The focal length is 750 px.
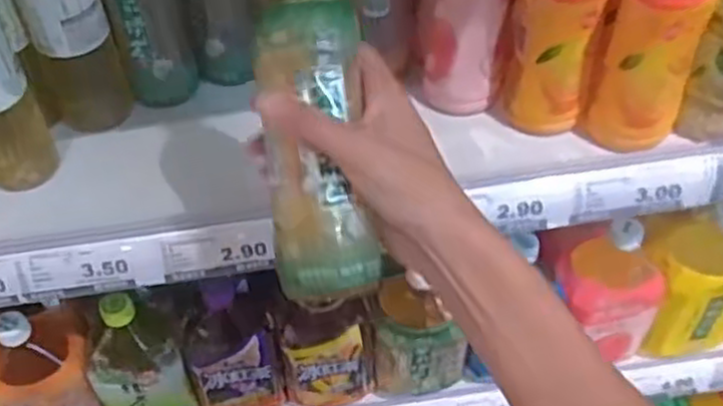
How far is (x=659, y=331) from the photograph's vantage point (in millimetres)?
789

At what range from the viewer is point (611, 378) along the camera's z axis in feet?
1.35

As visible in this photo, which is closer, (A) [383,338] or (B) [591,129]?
(B) [591,129]

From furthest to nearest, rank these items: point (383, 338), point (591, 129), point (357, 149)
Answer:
1. point (383, 338)
2. point (591, 129)
3. point (357, 149)

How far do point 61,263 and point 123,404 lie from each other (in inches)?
9.12

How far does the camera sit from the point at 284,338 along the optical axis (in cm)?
73.0

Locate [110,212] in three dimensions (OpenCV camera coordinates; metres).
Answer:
(-0.209, 0.009, 0.611)

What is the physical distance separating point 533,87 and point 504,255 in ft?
0.72

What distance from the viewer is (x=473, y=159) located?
0.61m

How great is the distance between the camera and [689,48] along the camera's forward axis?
0.56 m

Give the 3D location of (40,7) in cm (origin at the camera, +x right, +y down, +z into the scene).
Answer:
(-23.9, -14.3, 55.8)

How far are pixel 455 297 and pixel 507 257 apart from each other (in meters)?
0.04

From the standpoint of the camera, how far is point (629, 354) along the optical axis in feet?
2.67

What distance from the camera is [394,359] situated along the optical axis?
0.75 meters

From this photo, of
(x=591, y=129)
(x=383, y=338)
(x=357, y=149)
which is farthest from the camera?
(x=383, y=338)

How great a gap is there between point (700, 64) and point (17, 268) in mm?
530

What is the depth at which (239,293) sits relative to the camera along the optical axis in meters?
0.70

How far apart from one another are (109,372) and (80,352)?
35mm

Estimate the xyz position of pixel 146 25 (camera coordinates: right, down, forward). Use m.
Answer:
(-0.175, -0.141, 0.614)

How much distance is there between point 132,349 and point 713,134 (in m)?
0.53

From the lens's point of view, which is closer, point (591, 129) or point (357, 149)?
point (357, 149)

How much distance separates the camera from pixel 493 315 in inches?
16.61
